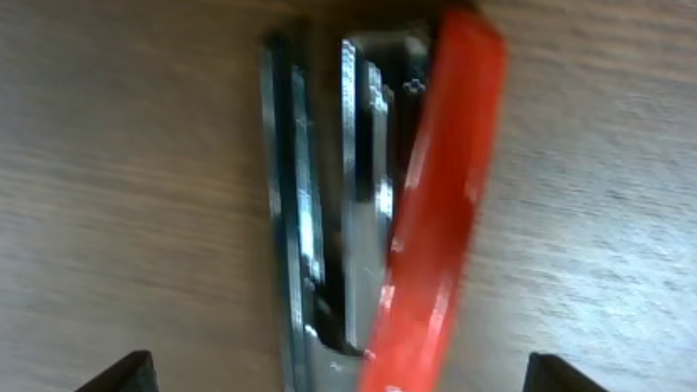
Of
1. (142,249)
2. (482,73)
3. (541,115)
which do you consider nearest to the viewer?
(482,73)

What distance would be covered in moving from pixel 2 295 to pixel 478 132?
0.129m

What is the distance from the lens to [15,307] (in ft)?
0.473

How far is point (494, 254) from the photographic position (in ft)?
0.403

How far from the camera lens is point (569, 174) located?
0.369 ft

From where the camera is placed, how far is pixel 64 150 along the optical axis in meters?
0.121

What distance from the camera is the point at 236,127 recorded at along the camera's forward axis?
115mm

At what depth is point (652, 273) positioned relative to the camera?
12.1 centimetres

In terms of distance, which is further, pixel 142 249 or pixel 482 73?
pixel 142 249

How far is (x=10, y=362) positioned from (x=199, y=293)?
6.5cm

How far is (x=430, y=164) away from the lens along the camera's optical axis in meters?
0.092

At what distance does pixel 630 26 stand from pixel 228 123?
3.16 inches

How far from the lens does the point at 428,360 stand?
0.361 ft

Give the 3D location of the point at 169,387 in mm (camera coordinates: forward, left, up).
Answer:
(152, 49, -53)

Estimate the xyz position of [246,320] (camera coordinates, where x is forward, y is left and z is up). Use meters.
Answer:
(0.138, 0.026, -0.031)

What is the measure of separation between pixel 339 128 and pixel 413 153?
0.94 inches

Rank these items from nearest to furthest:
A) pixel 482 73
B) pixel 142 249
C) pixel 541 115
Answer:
1. pixel 482 73
2. pixel 541 115
3. pixel 142 249

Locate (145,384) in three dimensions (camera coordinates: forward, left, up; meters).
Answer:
(0.089, 0.033, -0.031)

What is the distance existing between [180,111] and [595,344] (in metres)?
0.109

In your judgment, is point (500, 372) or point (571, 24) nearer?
point (571, 24)

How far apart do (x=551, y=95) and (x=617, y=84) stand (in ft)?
0.040

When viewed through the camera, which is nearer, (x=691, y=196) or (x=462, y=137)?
(x=462, y=137)

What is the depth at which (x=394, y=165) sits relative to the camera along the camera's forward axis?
96 millimetres
